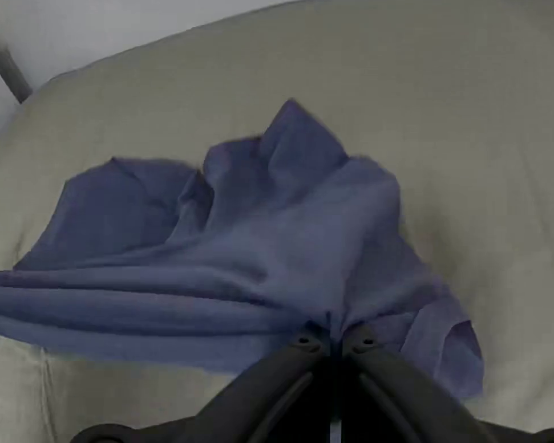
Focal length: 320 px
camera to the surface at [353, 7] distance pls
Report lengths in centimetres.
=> approx. 62.5 cm
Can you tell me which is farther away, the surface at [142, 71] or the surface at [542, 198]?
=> the surface at [142, 71]
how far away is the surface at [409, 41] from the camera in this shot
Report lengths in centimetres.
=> approx. 45.7 cm
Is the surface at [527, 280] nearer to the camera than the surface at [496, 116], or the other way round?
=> the surface at [527, 280]
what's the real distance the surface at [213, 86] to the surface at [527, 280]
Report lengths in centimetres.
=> approx. 54.1 cm
